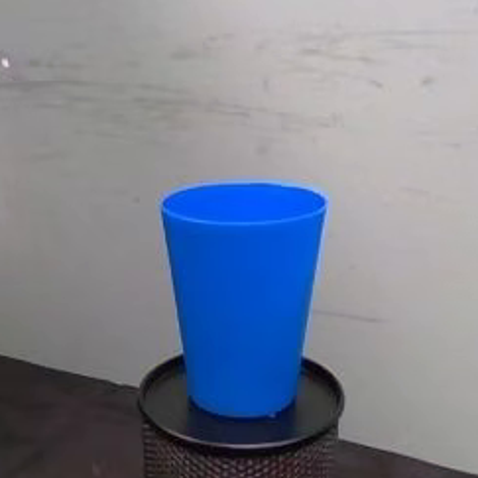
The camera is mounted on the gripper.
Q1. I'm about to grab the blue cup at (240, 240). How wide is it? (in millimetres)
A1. The blue cup at (240, 240): about 50 millimetres.

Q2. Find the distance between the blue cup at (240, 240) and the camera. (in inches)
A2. I'd estimate 10.4 inches.

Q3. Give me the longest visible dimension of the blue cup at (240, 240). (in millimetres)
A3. Estimated 96 millimetres.

